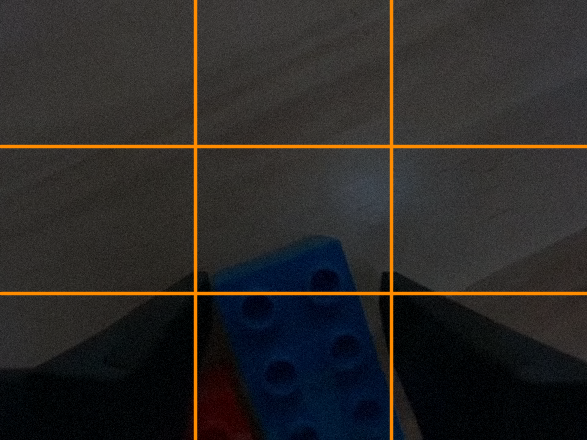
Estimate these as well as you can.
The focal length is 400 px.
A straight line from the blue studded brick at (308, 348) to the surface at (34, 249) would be seven centimetres long.
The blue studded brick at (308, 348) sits nine centimetres from the camera.
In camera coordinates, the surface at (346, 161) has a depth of eleven centimetres.
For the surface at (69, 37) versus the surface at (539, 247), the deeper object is the surface at (539, 247).
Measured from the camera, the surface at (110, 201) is ten centimetres away.
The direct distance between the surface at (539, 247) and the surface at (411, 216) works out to four centimetres.
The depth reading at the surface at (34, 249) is nine centimetres.
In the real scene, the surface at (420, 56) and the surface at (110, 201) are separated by nine centimetres, point to point.
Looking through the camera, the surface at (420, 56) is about eleven centimetres away.
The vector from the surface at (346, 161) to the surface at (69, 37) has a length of eight centimetres.
